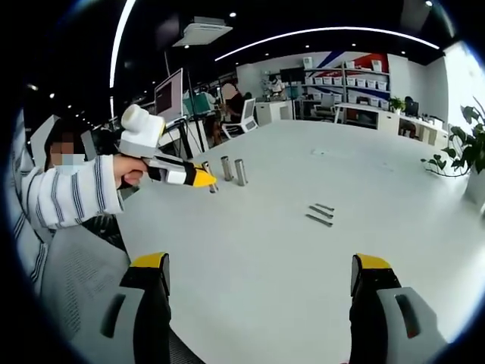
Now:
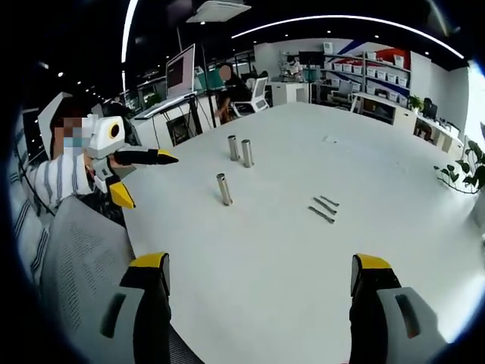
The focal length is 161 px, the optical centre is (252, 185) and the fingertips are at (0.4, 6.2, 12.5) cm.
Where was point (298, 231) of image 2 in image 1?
[298, 238]
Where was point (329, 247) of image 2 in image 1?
[329, 249]
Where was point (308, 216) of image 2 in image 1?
[305, 223]
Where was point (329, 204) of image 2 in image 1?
[325, 210]
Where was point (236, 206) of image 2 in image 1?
[233, 220]
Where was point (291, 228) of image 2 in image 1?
[291, 236]
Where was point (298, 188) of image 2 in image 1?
[293, 199]
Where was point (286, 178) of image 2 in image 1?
[280, 191]
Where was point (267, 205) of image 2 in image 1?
[265, 217]
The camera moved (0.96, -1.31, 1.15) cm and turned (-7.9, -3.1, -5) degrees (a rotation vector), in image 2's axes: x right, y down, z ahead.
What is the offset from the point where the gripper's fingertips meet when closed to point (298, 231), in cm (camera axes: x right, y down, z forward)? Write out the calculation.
Match in image 1: (298, 238)
Lens distortion: too large to triangulate
Depth by eye: about 23.0 cm
Right of the camera: about 7.0 cm
Down from the camera: about 6.9 cm
From the fingertips = (right, down, depth) - fingertips = (7.0, 6.9, 23.0) - (0.4, 6.2, 12.5) = (6.6, 0.7, 10.5) cm
If I closed now, would that point be between the fingertips? no
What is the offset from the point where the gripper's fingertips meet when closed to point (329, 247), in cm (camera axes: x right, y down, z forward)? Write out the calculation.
Match in image 1: (329, 249)
Lens distortion: too large to triangulate
Depth by eye: about 20.0 cm
Right of the camera: about 11.0 cm
Down from the camera: about 8.8 cm
From the fingertips = (right, down, depth) - fingertips = (11.0, 8.8, 20.0) - (0.4, 6.2, 12.5) = (10.6, 2.6, 7.5) cm
If I closed now, would that point be between the fingertips? no
